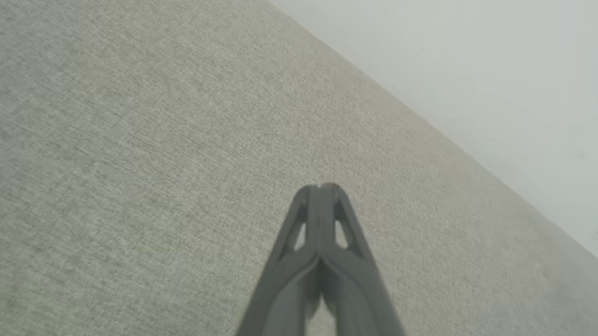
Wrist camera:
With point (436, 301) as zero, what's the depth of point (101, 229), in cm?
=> Around -8.8 cm
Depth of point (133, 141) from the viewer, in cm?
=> Around 21.5 cm
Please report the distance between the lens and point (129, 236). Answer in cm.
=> Around 18.6 cm
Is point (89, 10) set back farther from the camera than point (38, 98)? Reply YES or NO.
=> YES
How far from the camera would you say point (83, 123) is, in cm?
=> Around 20.5 cm
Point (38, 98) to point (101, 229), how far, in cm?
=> Around 7.4 cm
